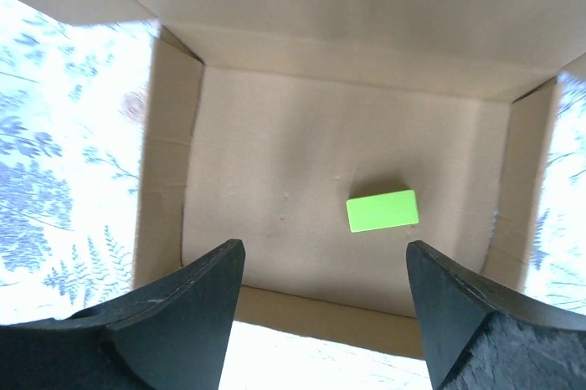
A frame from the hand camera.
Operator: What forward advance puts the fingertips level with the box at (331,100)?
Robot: 16.7 cm
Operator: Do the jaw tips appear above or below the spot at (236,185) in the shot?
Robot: Below
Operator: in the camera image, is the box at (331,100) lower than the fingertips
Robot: No
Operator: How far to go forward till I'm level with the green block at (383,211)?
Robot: 8.4 cm
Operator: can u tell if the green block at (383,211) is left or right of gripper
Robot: Right
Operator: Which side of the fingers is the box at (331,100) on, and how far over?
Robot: 0.5 cm to the right
